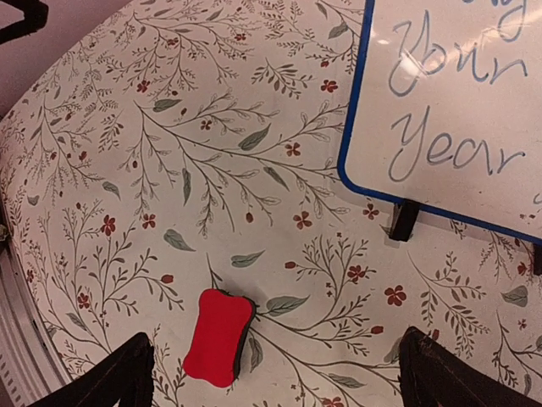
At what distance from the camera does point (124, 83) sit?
0.300m

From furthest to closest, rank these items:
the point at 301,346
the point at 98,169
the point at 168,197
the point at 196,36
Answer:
1. the point at 196,36
2. the point at 98,169
3. the point at 168,197
4. the point at 301,346

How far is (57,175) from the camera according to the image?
270mm

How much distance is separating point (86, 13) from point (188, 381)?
0.568 m

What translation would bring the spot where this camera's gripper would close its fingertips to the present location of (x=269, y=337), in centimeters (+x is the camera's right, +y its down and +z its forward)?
(-0.3, 4.8, 10.4)

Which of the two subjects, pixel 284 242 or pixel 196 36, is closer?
pixel 284 242

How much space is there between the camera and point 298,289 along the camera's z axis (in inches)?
8.15

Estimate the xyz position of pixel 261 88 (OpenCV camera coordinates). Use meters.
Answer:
(-0.011, -0.111, 0.269)

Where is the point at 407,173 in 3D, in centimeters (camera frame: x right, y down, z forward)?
(9.5, -2.0, 18.7)

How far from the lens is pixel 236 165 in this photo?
0.245 meters

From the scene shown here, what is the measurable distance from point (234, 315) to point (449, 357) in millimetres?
150

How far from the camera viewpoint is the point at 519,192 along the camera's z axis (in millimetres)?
161

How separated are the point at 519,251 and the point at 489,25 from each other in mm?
189

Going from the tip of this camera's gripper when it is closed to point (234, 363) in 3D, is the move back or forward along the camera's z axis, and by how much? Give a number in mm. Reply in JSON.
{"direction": "forward", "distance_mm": 86}

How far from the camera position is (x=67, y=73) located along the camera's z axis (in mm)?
332

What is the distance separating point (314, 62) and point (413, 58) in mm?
142

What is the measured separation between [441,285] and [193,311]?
0.196m

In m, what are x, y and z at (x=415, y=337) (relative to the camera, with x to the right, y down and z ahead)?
(0.047, 0.044, 0.079)

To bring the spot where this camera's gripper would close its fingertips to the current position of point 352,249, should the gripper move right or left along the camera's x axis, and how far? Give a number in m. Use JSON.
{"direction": "right", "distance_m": 0.060}

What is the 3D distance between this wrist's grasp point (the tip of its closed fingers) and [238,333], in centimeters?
10.0

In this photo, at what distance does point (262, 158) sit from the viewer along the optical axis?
24.4 cm

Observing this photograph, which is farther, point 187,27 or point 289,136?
point 187,27

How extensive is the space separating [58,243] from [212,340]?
197 millimetres

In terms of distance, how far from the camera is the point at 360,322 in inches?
7.63

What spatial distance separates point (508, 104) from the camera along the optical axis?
139mm

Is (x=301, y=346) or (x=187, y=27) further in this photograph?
(x=187, y=27)

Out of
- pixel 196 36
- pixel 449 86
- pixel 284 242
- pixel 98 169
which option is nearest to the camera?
pixel 449 86
